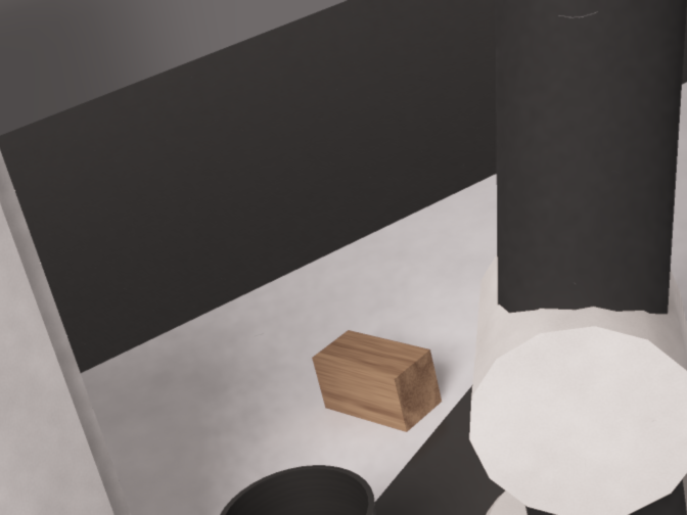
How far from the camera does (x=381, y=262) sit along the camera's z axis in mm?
1023

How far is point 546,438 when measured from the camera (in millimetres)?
543

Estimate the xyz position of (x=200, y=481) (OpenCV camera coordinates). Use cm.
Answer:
(-9.0, 14.2, 79.6)

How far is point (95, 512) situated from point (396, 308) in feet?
1.396

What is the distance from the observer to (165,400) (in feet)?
2.949

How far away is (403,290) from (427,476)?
0.256 m

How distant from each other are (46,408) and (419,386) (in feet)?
1.059

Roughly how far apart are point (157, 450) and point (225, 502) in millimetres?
90

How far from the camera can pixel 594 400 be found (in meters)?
0.531

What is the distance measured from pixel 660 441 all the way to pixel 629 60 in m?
0.163

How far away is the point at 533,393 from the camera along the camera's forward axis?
53.4cm

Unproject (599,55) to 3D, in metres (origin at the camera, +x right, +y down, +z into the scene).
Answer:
(0.097, -0.076, 0.481)

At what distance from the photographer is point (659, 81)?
0.492 meters

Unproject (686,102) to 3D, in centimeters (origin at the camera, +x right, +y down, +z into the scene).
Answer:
(31.8, -14.4, 118.4)

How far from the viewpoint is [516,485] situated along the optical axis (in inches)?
21.91

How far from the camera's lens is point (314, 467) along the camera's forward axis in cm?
62.4

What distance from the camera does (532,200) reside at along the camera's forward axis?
1.704 ft
